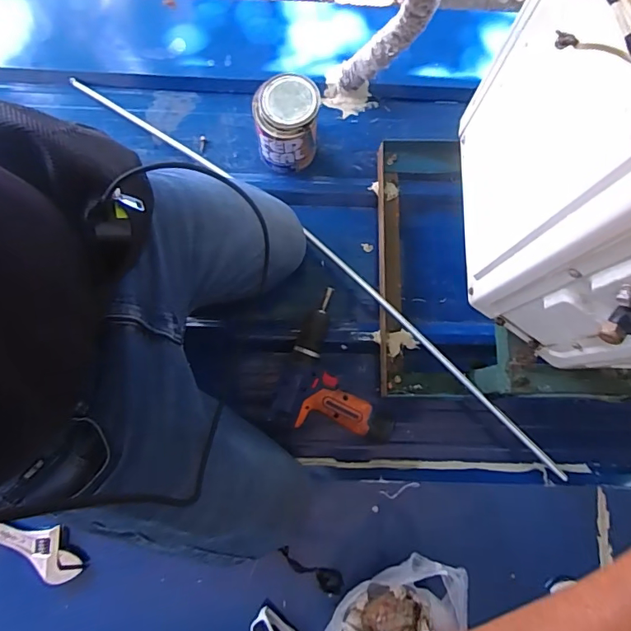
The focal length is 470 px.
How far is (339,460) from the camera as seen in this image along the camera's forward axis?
2.581 feet

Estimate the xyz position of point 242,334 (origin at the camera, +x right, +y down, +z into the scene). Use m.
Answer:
(-0.128, 0.032, 0.822)

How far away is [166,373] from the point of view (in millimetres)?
545

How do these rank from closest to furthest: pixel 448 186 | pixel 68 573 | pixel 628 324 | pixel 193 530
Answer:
pixel 628 324 < pixel 193 530 < pixel 68 573 < pixel 448 186

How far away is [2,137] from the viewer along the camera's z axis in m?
0.433

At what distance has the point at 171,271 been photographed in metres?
0.574

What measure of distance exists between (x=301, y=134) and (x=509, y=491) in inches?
26.55

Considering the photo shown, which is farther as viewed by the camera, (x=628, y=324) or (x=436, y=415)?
(x=436, y=415)

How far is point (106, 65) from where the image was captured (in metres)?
0.904

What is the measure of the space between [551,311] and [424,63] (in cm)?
63.1

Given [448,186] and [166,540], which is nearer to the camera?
[166,540]

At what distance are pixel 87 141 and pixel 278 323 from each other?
1.352ft

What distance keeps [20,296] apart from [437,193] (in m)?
0.731

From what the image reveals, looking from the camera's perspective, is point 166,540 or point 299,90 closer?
point 166,540

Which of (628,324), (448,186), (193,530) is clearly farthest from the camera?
(448,186)

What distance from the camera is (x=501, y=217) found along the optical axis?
66.0 cm

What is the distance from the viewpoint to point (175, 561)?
749mm

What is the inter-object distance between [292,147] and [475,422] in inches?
21.96

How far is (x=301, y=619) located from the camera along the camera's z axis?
0.702 meters

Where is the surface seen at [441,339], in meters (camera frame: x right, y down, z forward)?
(0.219, 0.042, 0.817)

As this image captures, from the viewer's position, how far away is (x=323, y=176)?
872 millimetres

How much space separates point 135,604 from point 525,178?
2.762ft

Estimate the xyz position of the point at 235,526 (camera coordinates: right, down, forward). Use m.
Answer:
(-0.096, 0.254, 0.563)
